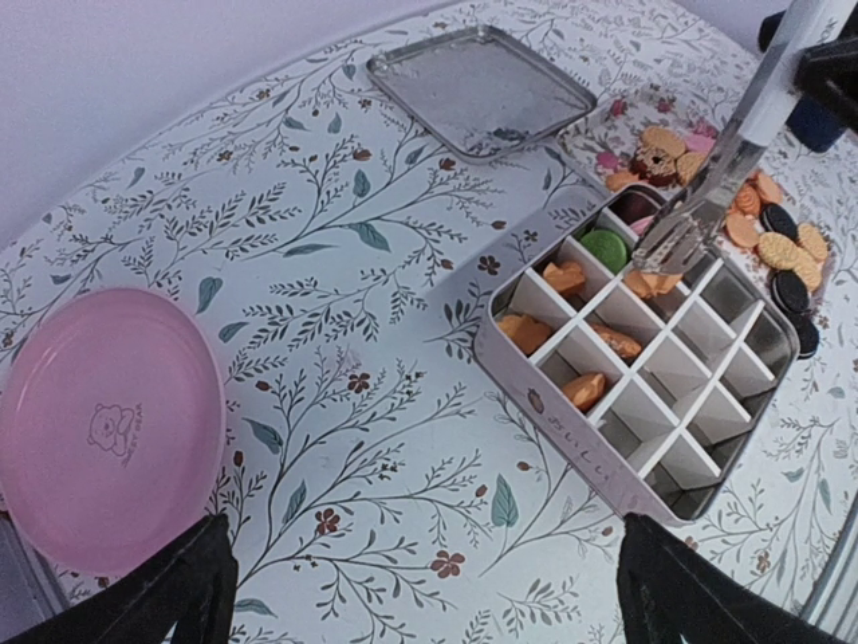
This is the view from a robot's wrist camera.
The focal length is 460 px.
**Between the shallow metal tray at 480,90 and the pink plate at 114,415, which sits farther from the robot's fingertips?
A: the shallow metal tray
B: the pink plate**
A

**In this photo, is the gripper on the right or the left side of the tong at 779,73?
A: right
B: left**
B

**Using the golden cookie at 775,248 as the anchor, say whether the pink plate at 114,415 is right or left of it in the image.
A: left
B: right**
A

